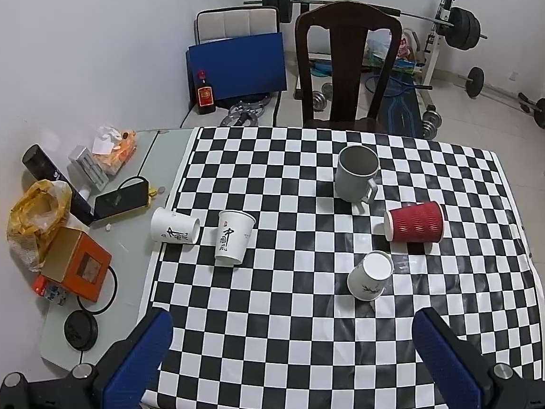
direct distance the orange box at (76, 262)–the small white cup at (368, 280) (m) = 0.535
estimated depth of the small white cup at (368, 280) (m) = 0.453
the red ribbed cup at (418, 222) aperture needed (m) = 0.072
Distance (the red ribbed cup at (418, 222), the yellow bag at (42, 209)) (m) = 0.741
